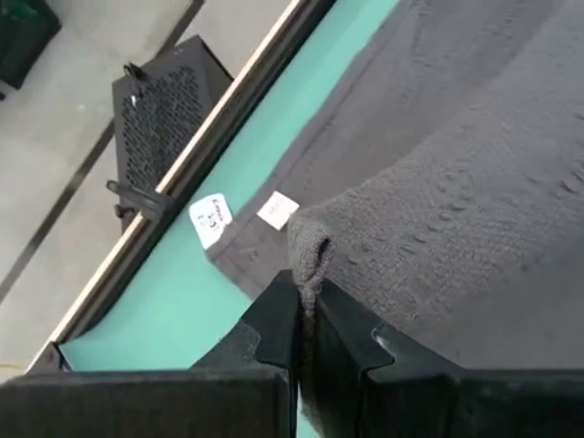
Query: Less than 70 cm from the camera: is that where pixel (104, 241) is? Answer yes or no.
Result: No.
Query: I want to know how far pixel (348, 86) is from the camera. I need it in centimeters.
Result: Relative to the camera, pixel (348, 86) sits at a depth of 32 cm.
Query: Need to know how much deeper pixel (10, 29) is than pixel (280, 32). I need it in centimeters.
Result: The additional distance from the camera to pixel (10, 29), beyond pixel (280, 32), is 142 cm.
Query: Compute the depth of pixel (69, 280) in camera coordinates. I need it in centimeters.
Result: The distance from the camera to pixel (69, 280) is 148 cm.
